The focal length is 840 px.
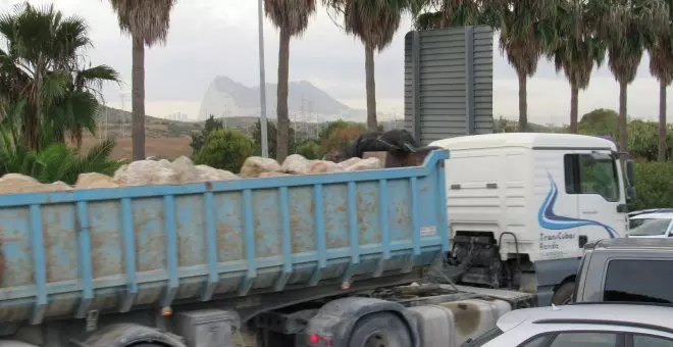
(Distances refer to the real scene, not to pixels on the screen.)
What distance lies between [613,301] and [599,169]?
602cm

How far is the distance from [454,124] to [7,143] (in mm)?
8086

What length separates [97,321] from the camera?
23.2ft

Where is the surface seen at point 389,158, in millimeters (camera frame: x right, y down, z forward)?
(585, -165, 9312)

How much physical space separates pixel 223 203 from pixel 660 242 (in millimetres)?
3606

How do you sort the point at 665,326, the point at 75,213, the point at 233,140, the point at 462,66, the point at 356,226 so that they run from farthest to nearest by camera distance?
the point at 233,140 → the point at 462,66 → the point at 356,226 → the point at 75,213 → the point at 665,326

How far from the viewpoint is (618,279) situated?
5734mm

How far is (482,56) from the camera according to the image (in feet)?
50.1

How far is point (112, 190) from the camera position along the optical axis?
22.2 ft

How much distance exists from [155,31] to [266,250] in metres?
11.7

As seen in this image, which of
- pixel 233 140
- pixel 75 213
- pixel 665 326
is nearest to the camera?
pixel 665 326

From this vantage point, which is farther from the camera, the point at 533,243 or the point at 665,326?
the point at 533,243

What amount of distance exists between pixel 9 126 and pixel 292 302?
34.4ft

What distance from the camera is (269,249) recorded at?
7.68 metres

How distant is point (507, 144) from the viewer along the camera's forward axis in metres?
10.8

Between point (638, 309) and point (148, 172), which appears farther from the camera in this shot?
point (148, 172)

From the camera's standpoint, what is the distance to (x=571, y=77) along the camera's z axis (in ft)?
107

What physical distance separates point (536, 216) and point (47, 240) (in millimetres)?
6264

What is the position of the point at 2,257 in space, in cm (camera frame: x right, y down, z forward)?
(-251, 63, 629)

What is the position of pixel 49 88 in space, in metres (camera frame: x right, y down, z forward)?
(-5.81, -1.72, 16.92)

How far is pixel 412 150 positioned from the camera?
9078 mm

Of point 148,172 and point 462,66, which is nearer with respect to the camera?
point 148,172

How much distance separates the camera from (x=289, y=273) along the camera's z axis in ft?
25.6
